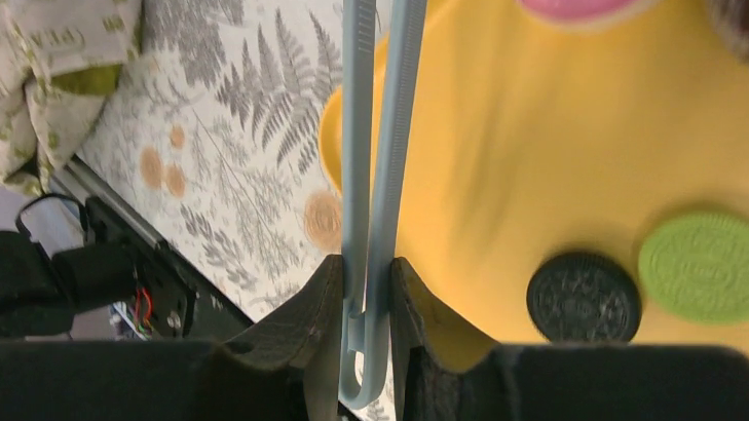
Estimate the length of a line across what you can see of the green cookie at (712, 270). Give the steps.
Physical size ≈ 4.3 cm
Endpoints: (712, 213), (712, 323)
Size in pixels = 323 - 213 = 110 px
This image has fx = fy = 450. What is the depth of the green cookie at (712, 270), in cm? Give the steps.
Distance from the camera = focal length × physical size / size in pixels = 450 × 4.3 / 110 = 17.6 cm
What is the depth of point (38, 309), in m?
0.348
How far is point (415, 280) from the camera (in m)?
0.116
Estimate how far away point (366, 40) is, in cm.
12.2
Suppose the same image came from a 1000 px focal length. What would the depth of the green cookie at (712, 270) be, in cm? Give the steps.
Distance from the camera = focal length × physical size / size in pixels = 1000 × 4.3 / 110 = 39.1 cm
